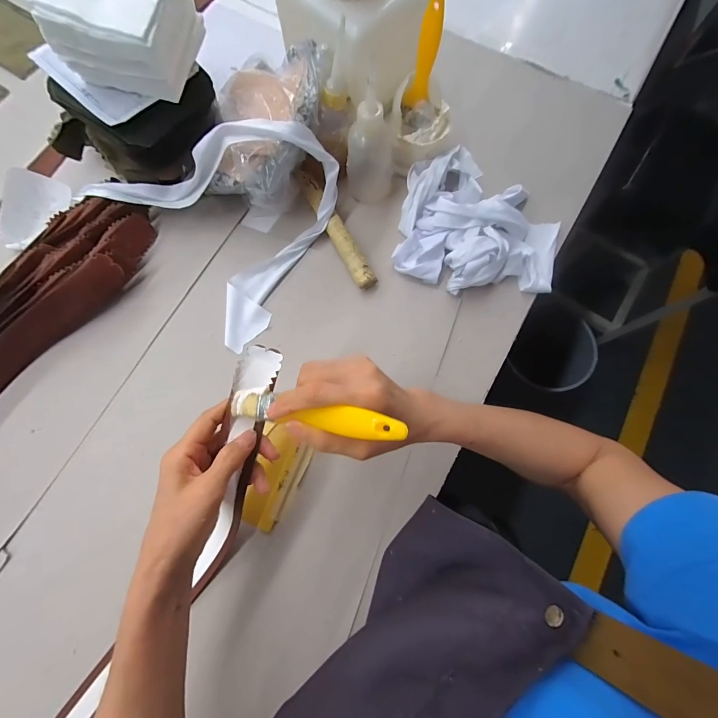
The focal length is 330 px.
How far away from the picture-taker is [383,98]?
44.4 centimetres

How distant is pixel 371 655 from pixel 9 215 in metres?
0.657

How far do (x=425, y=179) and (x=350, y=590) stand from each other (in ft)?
1.626

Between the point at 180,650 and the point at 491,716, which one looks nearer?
the point at 491,716

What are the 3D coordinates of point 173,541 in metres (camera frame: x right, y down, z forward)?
(-0.135, 0.133, 0.243)

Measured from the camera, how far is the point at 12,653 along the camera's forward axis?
1.163 feet

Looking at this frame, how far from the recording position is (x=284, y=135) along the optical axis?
1.241 feet

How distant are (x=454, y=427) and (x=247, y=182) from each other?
0.359 metres

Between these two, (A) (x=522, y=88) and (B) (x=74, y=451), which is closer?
(B) (x=74, y=451)

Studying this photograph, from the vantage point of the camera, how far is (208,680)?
1.068ft

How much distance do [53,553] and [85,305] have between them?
0.290 m

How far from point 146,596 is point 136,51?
470 mm

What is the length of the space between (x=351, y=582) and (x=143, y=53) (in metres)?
0.561

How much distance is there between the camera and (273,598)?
13.76 inches

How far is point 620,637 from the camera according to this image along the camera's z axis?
7.14 inches

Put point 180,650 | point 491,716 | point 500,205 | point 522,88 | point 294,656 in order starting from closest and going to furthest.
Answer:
point 491,716, point 180,650, point 294,656, point 500,205, point 522,88

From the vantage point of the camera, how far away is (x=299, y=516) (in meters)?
0.374

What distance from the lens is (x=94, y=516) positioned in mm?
388

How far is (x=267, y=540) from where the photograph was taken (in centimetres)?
36.6

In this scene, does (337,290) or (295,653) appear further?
(337,290)

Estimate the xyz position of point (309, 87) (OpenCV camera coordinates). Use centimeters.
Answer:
(-5.7, -31.4, 38.6)

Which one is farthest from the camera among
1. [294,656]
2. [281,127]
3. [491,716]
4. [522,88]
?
[522,88]

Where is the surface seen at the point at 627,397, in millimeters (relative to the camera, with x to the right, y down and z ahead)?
(968, 138, 1204)
